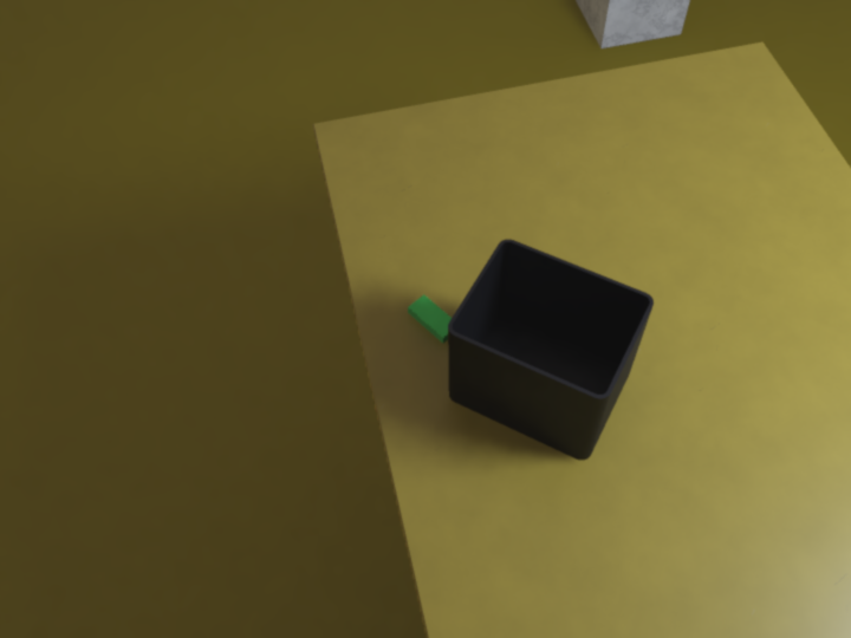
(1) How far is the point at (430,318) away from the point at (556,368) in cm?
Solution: 16.7 cm.
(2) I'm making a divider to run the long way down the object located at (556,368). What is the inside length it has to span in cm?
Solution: 17.4 cm.
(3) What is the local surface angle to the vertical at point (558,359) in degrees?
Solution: 90 degrees.
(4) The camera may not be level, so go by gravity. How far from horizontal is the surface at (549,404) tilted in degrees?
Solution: 90 degrees.
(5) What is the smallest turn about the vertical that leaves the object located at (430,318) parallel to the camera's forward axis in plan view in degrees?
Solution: 41 degrees.
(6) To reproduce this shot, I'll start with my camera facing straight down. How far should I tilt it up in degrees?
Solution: 33 degrees.
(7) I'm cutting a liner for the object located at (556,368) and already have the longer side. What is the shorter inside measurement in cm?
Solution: 13.5 cm.
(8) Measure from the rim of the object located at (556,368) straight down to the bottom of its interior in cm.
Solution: 14.5 cm.
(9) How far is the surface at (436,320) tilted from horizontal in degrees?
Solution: 1 degree.
